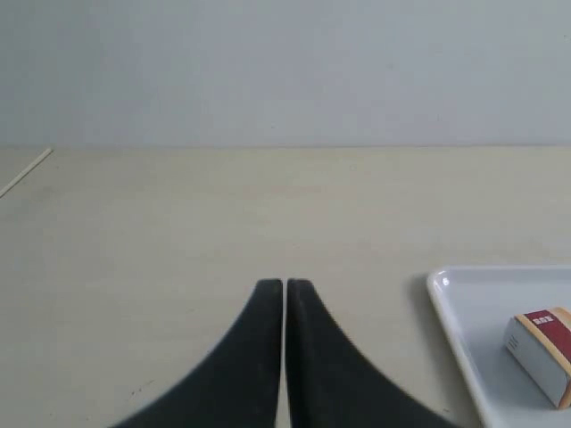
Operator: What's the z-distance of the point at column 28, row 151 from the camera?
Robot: 68.8 cm
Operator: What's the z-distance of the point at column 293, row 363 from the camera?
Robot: 9.1 cm
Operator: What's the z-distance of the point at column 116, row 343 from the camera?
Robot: 35.6 cm
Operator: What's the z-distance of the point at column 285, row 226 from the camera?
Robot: 49.7 cm
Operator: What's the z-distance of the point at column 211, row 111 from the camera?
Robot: 65.4 cm
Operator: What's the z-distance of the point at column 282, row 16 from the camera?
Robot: 58.2 cm
